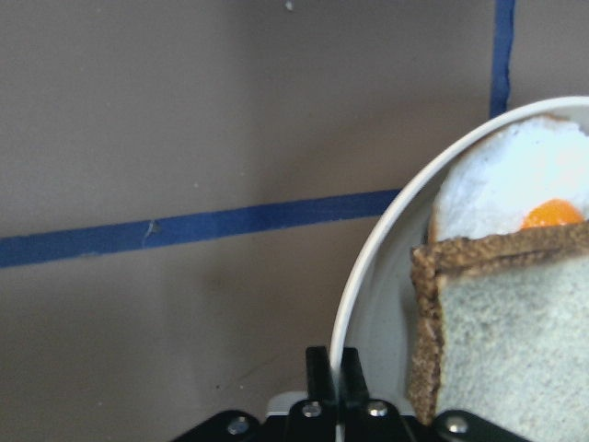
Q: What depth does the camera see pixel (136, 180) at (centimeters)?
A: 14.3 centimeters
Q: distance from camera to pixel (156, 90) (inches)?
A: 5.4 inches
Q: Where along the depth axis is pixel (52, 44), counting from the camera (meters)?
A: 0.127 meters
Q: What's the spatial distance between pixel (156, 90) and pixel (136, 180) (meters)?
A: 0.030 meters
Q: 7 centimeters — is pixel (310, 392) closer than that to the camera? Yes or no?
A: No
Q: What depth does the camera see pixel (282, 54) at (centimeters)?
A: 14.6 centimeters
